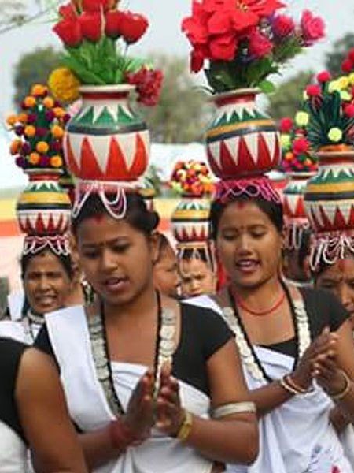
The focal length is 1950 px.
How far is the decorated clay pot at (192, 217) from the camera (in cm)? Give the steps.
Edges: (190, 198), (190, 242)
Actual size ≈ 27.4 cm
Size in pixels = 242 - 198 = 44 px
Depth = focal length * actual size / size in pixels = 1950 * 27.4 / 44 = 1214.3 cm
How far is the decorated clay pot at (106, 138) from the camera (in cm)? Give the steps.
Edges: (107, 85), (107, 182)
Actual size ≈ 29.5 cm
Size in pixels = 182 - 85 = 97 px
Depth = focal length * actual size / size in pixels = 1950 * 29.5 / 97 = 593.0 cm
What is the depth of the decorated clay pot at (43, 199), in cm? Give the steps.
Edges: (40, 170), (40, 237)
Actual size ≈ 30.5 cm
Size in pixels = 237 - 170 = 67 px
Depth = focal length * actual size / size in pixels = 1950 * 30.5 / 67 = 887.7 cm
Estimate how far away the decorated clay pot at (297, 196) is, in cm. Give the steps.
Edges: (299, 172), (290, 220)
Actual size ≈ 24.6 cm
Size in pixels = sqrt((299 - 290)^2 + (220 - 172)^2) = 49 px
Depth = focal length * actual size / size in pixels = 1950 * 24.6 / 49 = 979.0 cm
